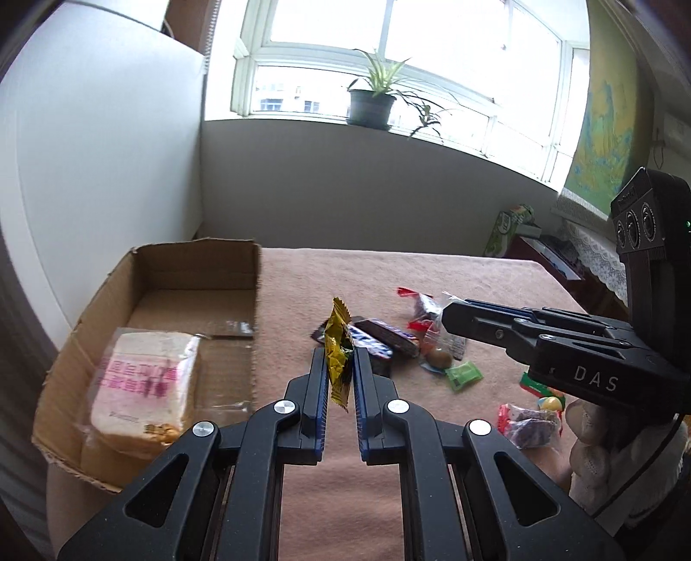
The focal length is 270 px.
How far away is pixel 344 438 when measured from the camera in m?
0.18

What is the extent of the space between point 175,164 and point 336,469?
0.63 m

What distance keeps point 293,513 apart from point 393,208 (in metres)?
0.85

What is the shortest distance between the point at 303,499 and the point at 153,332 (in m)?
0.18

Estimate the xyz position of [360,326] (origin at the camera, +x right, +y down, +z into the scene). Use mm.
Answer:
(20, 39, 261)

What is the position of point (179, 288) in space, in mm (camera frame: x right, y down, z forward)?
(-198, 2, 283)

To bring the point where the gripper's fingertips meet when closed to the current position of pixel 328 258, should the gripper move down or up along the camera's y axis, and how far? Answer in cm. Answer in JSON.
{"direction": "up", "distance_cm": 7.7}

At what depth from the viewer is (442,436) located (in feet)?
0.21

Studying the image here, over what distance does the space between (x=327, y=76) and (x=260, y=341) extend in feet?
4.91

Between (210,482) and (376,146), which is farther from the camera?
(376,146)

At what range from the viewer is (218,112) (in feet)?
2.20

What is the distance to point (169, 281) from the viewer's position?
276 mm

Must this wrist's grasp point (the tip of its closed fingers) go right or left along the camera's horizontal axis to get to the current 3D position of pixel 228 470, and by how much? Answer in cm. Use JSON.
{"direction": "left", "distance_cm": 3.2}

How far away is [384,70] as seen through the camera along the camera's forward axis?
0.59m

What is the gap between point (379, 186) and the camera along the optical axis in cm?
78.9

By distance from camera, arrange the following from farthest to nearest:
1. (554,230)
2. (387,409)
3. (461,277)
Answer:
(554,230), (461,277), (387,409)

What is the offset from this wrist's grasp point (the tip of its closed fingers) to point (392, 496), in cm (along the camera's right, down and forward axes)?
(3.7, 11.4, 1.1)

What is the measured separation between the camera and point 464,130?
4.618 feet

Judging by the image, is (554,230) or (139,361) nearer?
(139,361)

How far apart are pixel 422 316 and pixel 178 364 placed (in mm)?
235

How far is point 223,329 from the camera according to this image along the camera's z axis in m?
0.25

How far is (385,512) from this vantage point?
0.13 metres

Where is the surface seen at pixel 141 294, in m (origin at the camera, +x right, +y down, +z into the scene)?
(-0.242, 0.010, 0.258)

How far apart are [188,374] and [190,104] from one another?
64.2cm

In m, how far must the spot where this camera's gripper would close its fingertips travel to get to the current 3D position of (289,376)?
0.11

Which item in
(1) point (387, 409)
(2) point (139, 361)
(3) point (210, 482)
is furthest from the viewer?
(2) point (139, 361)

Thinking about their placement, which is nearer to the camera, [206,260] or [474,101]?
[206,260]
